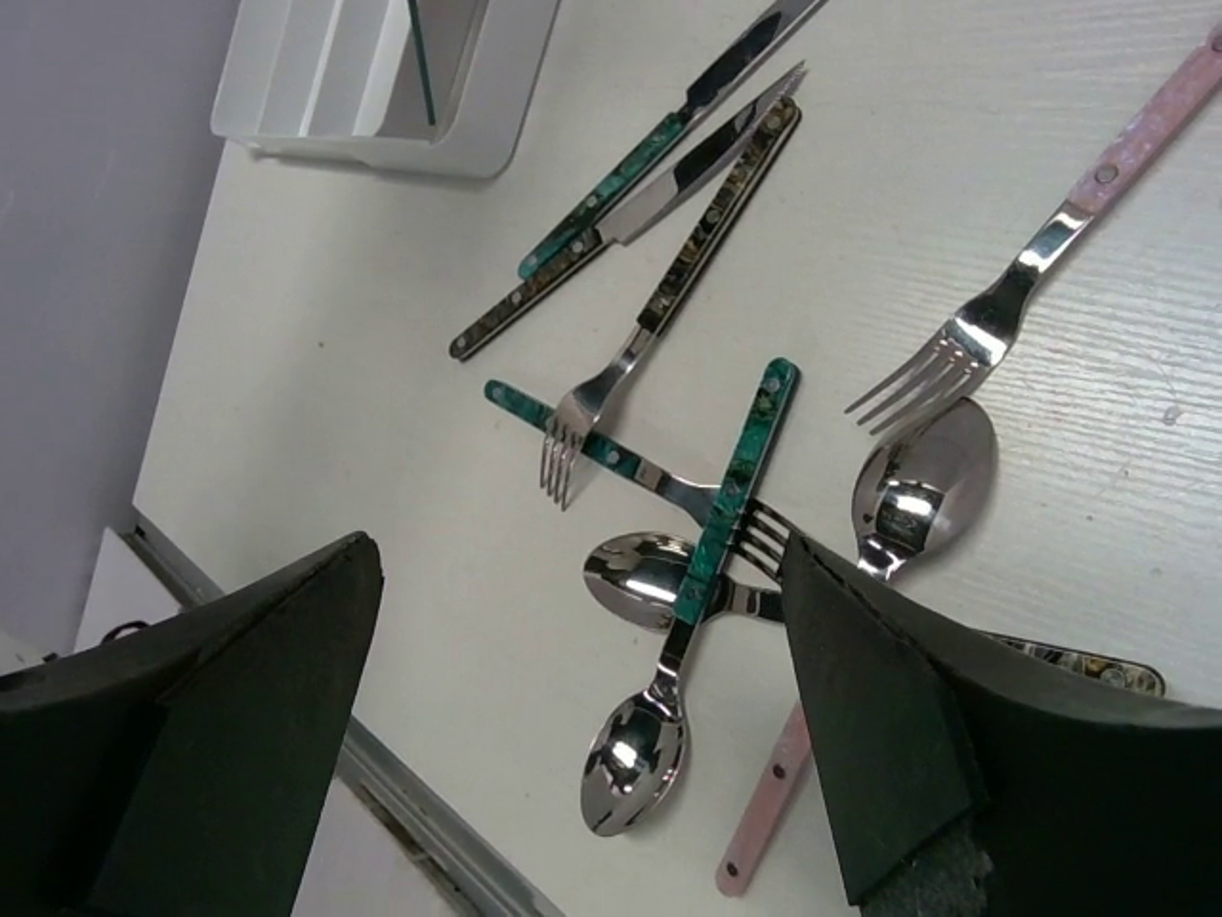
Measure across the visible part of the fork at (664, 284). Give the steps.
Physical size ≈ 20.1 cm
Edges: (543, 488), (766, 116)
Apparent size = √((766 - 543)² + (488 - 116)²) = 434 px
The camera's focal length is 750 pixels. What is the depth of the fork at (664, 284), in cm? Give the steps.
Depth = focal length × physical size / apparent size = 750 × 20.1 / 434 = 34.7 cm
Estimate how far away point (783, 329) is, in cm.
31.4
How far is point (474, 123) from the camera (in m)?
0.405
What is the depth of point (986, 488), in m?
0.256
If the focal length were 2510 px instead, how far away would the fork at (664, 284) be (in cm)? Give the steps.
Depth = focal length × physical size / apparent size = 2510 × 20.1 / 434 = 116.2 cm
